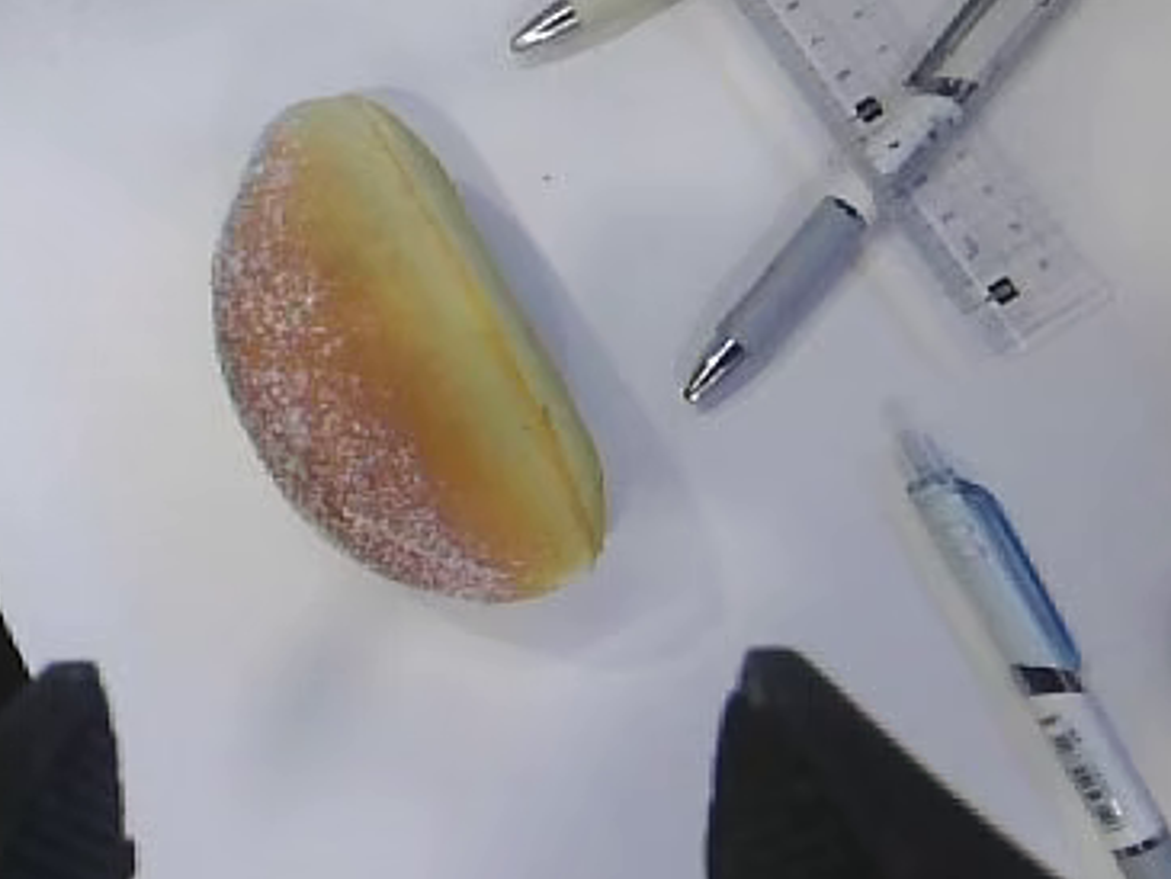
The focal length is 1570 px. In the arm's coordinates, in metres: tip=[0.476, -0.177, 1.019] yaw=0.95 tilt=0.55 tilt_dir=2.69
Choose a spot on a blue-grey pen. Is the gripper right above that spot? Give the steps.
Blue-grey pen: at (967, 524)
Where the gripper would land: (485, 607)
Offset right in the image ≈ 0.102 m
Offset up in the image ≈ 0.016 m
Image right, in the arm's axes = (cos(yaw), sin(yaw)) = (cos(0.95), sin(0.95)) = (0.582, 0.813)
Image up, in the arm's axes = (-sin(yaw), cos(yaw)) = (-0.813, 0.582)
Move = offset right × image right + offset up × image up = 0.102 × (0.582, 0.813) + 0.016 × (-0.813, 0.582) = (0.046, 0.092) m
Goal = tip + move = (0.476, -0.177) + (0.046, 0.092) = (0.522, -0.085) m
Length of the move = √(0.046² + 0.092²) = 0.103 m
Lined up (within 0.02 m)? 0.103 ≥ 0.02, so no
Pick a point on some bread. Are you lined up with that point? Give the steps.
Bread: at (396, 389)
Where the gripper would land: (485, 607)
Offset right in the image ≈ -0.016 m
Offset up in the image ≈ 0.041 m
Image right, in the arm's axes = (cos(yaw), sin(yaw)) = (cos(0.95), sin(0.95)) = (0.582, 0.813)
Image up, in the arm's axes = (-sin(yaw), cos(yaw)) = (-0.813, 0.582)
Move = offset right × image right + offset up × image up = -0.016 × (0.582, 0.813) + 0.041 × (-0.813, 0.582) = (-0.043, 0.011) m
Goal = tip + move = (0.476, -0.177) + (-0.043, 0.011) = (0.433, -0.166) m
Length of the move = √((-0.043)² + 0.011²) = 0.044 m
Lined up (within 0.02 m)? 0.044 ≥ 0.02, so no
